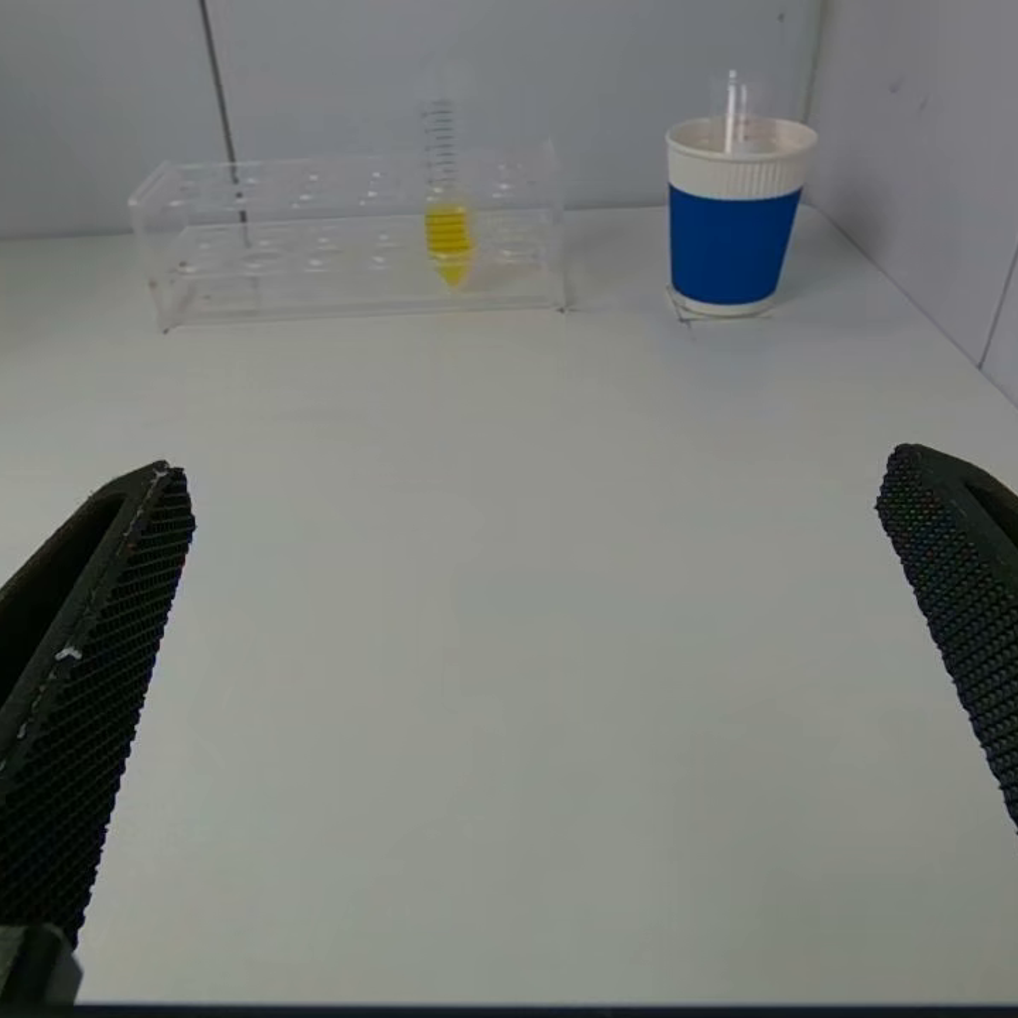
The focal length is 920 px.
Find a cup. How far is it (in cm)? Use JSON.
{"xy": [737, 181], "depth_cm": 45.8}
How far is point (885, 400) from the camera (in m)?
0.434
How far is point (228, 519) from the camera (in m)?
0.380
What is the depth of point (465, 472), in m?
0.400
